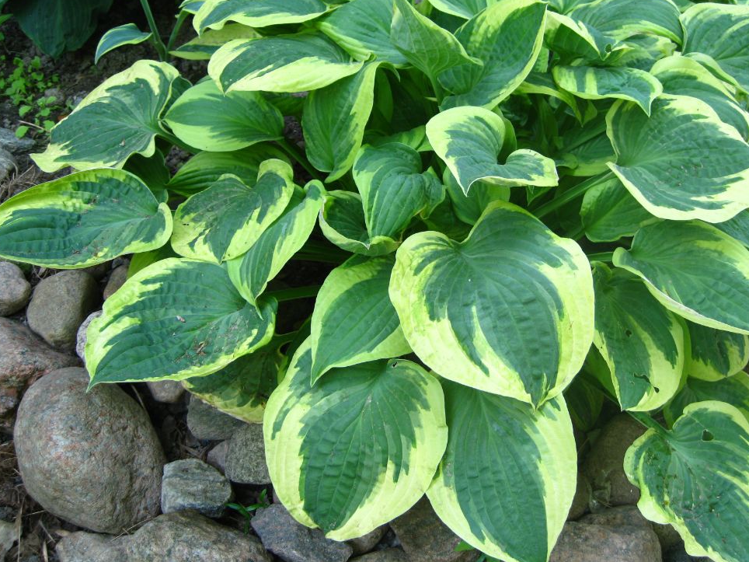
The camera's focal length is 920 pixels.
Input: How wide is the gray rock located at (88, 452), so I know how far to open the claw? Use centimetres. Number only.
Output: 14.4
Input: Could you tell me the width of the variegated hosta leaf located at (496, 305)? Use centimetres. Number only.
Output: 17.6
